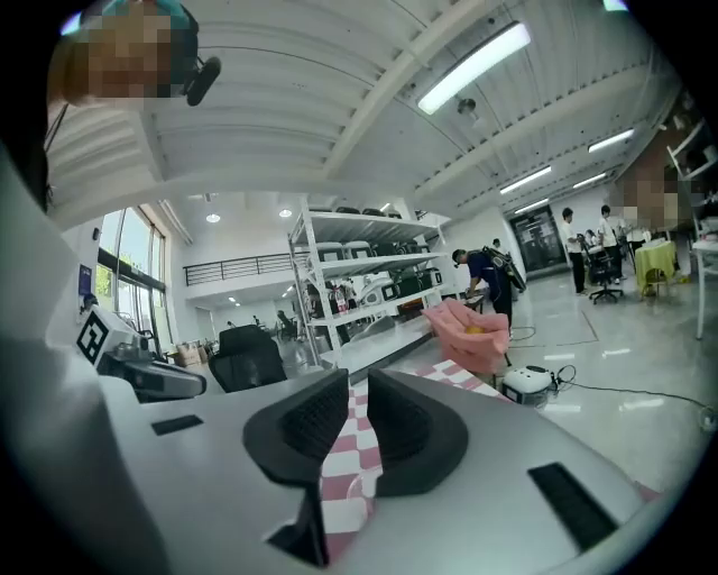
Give the depth of the spot at pixel [466, 329] relative to the camera.
It's roughly 1.65 metres from the lens.
Give the depth of the spot at pixel [319, 357] relative to the camera.
It's roughly 1.61 metres from the lens.
Give the depth of the spot at pixel [386, 164] relative to the camera.
It's roughly 2.22 metres from the lens.
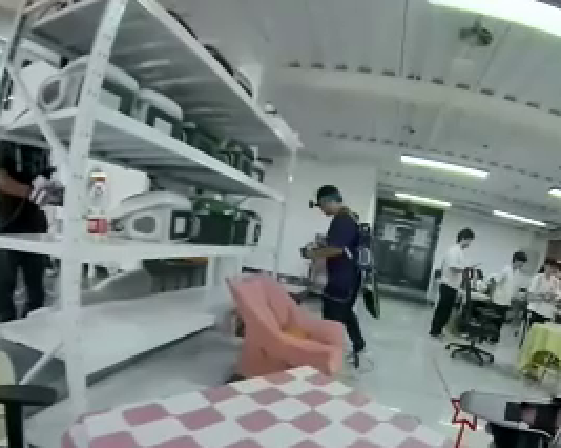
Give the depth of the spot at pixel [349, 53] relative to the camera.
It's roughly 3.00 metres from the lens.
Give the depth of the spot at pixel [125, 179] relative to the camera.
It's roughly 4.83 metres from the lens.
Give the depth of the spot at pixel [400, 209] relative to the camera.
It's roughly 5.25 metres from the lens.
